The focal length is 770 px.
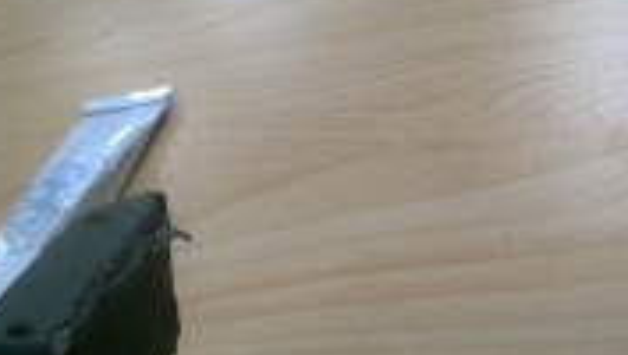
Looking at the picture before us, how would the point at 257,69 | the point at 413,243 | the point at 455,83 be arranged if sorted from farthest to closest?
the point at 257,69
the point at 455,83
the point at 413,243

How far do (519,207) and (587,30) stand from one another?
0.259 ft

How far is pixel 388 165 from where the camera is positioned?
21.1 centimetres

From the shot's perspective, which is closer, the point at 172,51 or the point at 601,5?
the point at 601,5

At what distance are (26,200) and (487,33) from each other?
152 mm

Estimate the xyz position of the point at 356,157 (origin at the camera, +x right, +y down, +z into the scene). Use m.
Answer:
(0.012, -0.005, 0.218)

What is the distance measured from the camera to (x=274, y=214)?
20.9cm

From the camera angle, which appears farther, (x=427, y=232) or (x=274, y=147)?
(x=274, y=147)

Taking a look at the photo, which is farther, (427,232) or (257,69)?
(257,69)

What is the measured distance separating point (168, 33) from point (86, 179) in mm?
95

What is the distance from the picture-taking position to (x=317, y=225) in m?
0.201

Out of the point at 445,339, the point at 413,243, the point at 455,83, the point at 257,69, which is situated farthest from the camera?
the point at 257,69

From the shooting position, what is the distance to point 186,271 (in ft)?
0.664

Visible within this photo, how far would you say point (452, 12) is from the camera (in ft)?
0.863

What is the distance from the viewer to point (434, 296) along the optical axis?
172 mm

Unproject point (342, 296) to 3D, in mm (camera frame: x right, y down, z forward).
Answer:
(7, 28, 180)

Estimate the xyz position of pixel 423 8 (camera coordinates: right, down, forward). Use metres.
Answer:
(0.039, -0.059, 0.271)

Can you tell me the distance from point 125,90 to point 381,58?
9.7 cm

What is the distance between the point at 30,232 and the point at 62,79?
101mm

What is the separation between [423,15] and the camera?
26.7 centimetres

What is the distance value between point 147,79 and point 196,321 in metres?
0.128

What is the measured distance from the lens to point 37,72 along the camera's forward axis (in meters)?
0.318

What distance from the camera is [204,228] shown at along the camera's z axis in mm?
213
